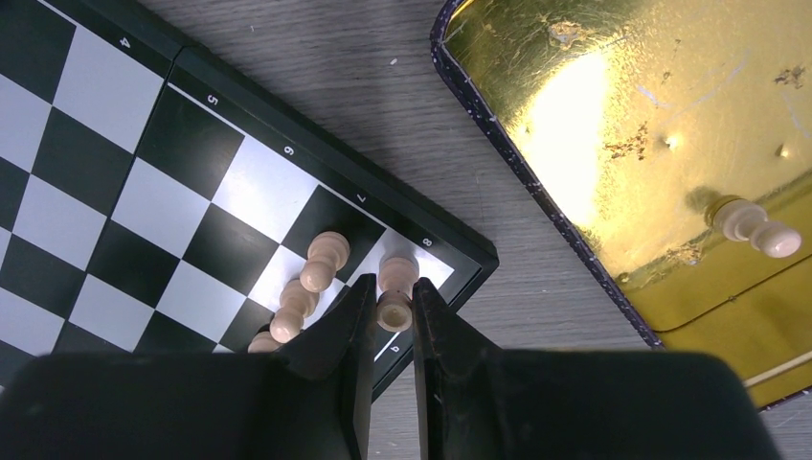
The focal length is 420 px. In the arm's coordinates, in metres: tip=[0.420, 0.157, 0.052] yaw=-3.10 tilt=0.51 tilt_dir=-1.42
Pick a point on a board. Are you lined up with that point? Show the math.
Board: pixel (144, 206)
Going straight down, the gripper lands at: (392, 285)
Offset right in the image ≈ -0.101 m
Offset up in the image ≈ 0.022 m
Image right, in the arm's axes = (cos(yaw), sin(yaw)) = (cos(-3.10), sin(-3.10)) = (-0.999, -0.042)
Image up, in the arm's axes = (-sin(yaw), cos(yaw)) = (0.042, -0.999)
Move = offset right × image right + offset up × image up = -0.101 × (-0.999, -0.042) + 0.022 × (0.042, -0.999) = (0.102, -0.018) m
New position = tip + move = (0.420, 0.157) + (0.102, -0.018) = (0.522, 0.139) m
Length of the move = √(0.102² + (-0.018)²) = 0.104 m
Lined up (within 0.02 m)? 0.104 ≥ 0.02, so no
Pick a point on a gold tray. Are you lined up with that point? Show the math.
Gold tray: pixel (614, 86)
Going straight down, the gripper lands at: (392, 285)
Offset right in the image ≈ 0.079 m
Offset up in the image ≈ 0.067 m
Image right, in the arm's axes = (cos(yaw), sin(yaw)) = (cos(-3.10), sin(-3.10)) = (-0.999, -0.042)
Image up, in the arm's axes = (-sin(yaw), cos(yaw)) = (0.042, -0.999)
Move = offset right × image right + offset up × image up = 0.079 × (-0.999, -0.042) + 0.067 × (0.042, -0.999) = (-0.076, -0.070) m
New position = tip + move = (0.420, 0.157) + (-0.076, -0.070) = (0.344, 0.087) m
Length of the move = √((-0.076)² + (-0.070)²) = 0.103 m
Lined up (within 0.02 m)? 0.103 ≥ 0.02, so no
